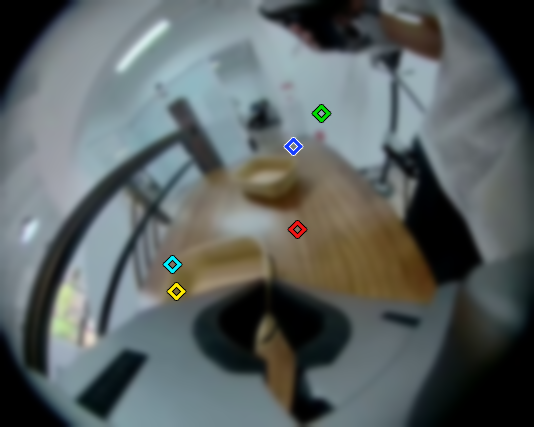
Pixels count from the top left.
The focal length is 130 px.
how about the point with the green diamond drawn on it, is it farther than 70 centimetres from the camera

Yes

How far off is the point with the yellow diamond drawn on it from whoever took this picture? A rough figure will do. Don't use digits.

Sixteen centimetres

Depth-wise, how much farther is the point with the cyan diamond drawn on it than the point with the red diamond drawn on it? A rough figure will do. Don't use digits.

Five centimetres

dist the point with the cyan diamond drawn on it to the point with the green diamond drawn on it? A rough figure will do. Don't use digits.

One hundred ninety-one centimetres

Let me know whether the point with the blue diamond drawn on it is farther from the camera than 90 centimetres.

No

